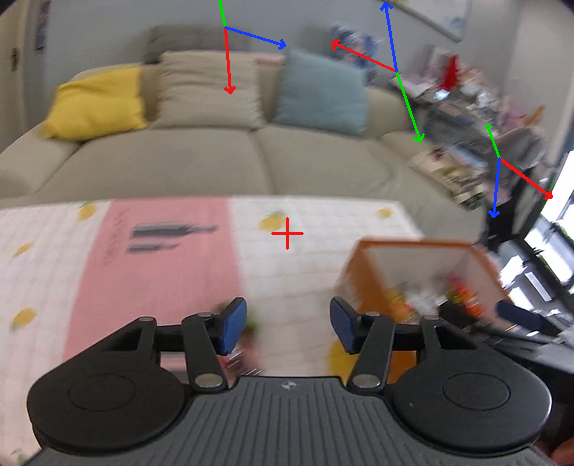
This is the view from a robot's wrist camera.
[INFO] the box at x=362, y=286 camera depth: 37.5 cm.
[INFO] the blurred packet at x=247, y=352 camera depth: 34.1 cm.
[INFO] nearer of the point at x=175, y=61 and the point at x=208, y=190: The point at x=208, y=190.
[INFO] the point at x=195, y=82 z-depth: 89.2 cm.
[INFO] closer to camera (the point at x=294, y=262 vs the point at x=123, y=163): The point at x=294, y=262.
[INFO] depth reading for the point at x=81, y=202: 50.3 cm.
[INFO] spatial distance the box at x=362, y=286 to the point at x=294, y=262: 15.6 cm.
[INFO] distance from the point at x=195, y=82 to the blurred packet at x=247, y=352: 101.1 cm.
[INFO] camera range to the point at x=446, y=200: 94.0 cm.
